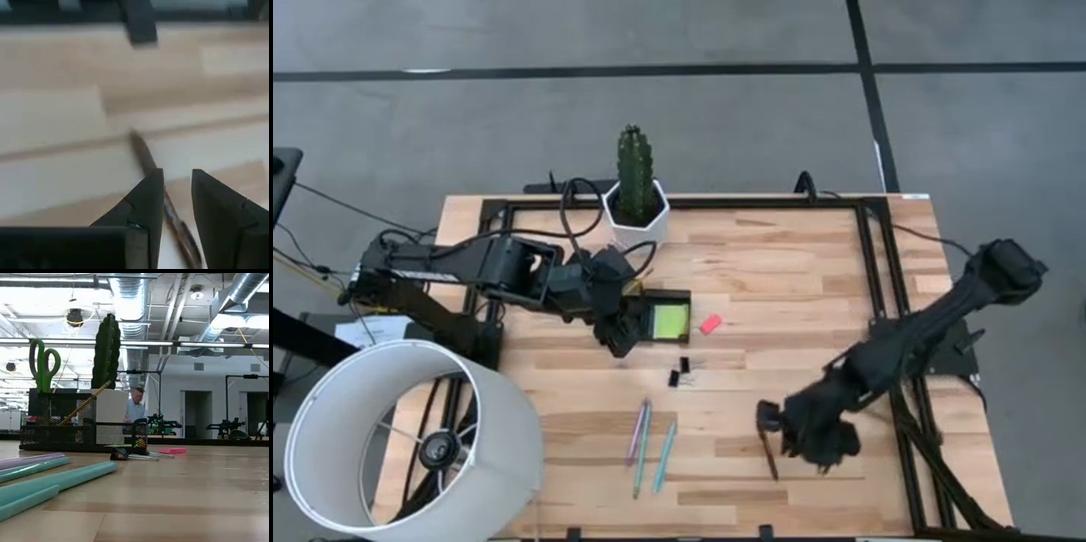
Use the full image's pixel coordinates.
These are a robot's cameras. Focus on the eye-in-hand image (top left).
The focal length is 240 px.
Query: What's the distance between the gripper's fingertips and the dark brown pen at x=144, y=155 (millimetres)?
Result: 91mm
